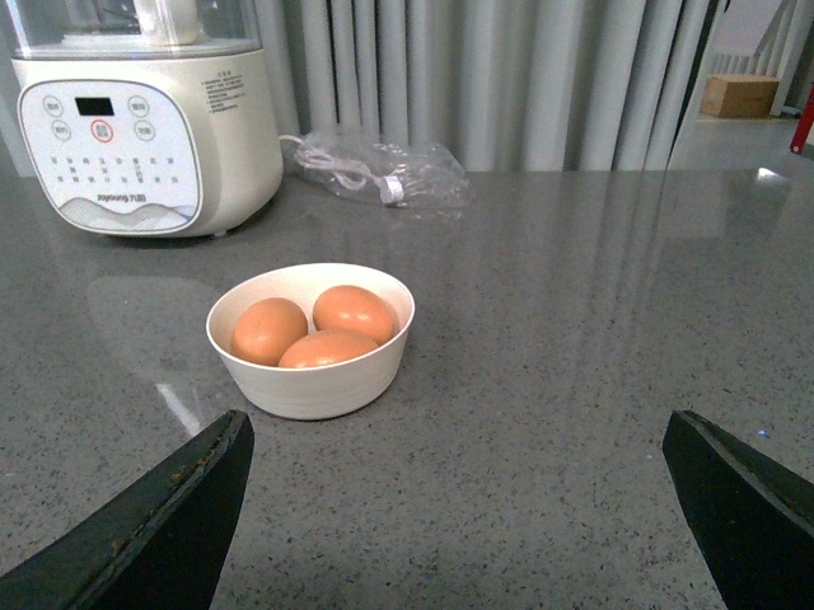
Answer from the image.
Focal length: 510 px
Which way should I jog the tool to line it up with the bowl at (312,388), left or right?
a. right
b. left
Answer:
b
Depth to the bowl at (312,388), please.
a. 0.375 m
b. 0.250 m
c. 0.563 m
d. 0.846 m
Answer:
b
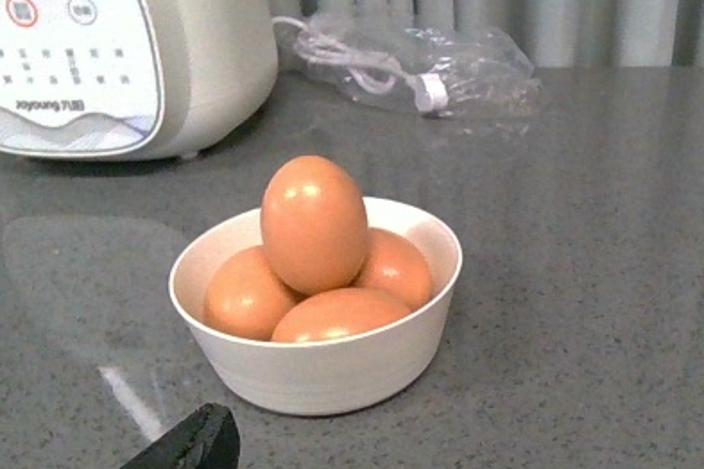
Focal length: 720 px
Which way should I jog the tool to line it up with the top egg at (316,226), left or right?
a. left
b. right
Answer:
a
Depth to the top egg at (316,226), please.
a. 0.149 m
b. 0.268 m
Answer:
b
